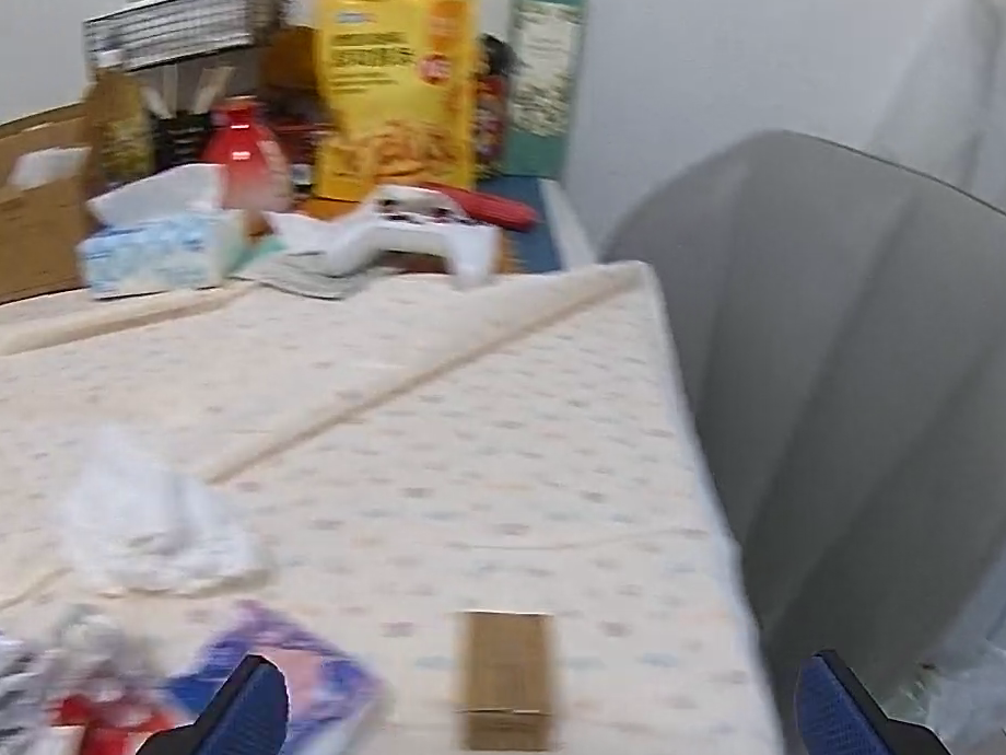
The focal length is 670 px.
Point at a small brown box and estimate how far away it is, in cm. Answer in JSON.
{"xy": [505, 678], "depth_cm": 22.3}
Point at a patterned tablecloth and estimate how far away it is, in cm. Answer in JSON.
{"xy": [429, 487], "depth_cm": 34.0}
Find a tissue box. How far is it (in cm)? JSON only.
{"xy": [161, 252], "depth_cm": 48.1}
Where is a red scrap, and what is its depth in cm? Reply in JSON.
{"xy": [101, 728], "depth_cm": 19.6}
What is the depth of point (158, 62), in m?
0.663
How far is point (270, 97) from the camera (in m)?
0.781
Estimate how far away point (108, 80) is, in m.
0.437
